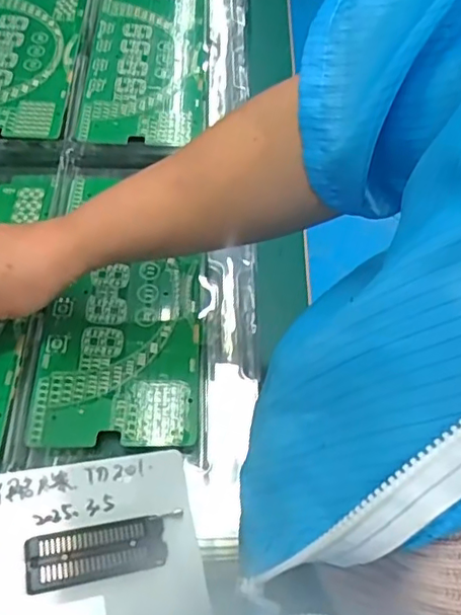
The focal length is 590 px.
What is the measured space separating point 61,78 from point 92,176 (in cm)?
11.7

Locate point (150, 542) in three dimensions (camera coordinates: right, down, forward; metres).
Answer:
(-0.041, 0.120, 0.318)

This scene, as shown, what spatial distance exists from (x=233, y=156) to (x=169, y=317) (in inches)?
6.39

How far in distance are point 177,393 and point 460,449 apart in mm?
270

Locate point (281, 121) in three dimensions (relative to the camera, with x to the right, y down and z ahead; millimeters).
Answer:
(28, -105, 326)

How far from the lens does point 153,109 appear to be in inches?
21.86

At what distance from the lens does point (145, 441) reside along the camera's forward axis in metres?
0.413

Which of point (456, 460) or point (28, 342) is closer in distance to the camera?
point (456, 460)

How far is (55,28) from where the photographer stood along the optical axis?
601mm

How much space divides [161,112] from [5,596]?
417 mm

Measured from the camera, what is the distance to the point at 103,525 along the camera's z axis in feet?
1.036

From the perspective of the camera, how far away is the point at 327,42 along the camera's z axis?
30.5 cm

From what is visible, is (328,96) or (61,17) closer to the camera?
(328,96)

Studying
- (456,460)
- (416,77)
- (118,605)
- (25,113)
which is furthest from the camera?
(25,113)

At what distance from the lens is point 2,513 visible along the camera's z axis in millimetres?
308

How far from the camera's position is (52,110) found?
0.549 m

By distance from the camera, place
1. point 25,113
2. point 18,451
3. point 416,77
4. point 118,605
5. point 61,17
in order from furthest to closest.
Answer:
point 61,17 → point 25,113 → point 18,451 → point 118,605 → point 416,77

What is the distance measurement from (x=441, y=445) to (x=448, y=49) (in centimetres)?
17.5

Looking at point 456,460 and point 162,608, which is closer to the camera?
point 456,460

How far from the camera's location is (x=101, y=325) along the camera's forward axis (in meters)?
0.454

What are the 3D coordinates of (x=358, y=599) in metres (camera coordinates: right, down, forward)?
(0.048, 0.109, 0.231)

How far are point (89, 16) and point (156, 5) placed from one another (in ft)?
0.246

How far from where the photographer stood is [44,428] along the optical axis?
412 millimetres
